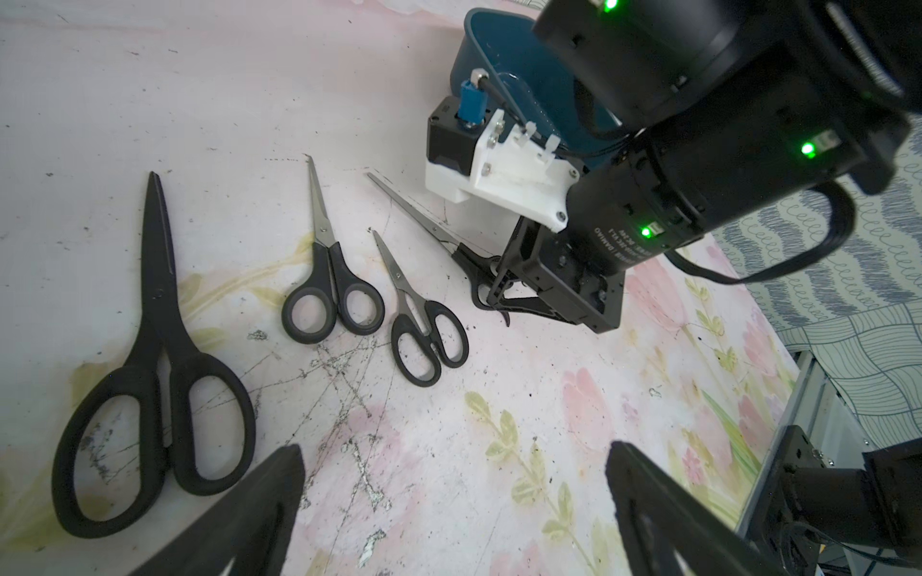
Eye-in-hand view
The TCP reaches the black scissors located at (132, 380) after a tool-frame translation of 15.3 centimetres to the left, 2.1 centimetres down and 5.5 centimetres forward.
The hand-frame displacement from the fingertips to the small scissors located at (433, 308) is 1.6 centimetres to the left, 4.3 centimetres down and 15.0 centimetres forward.
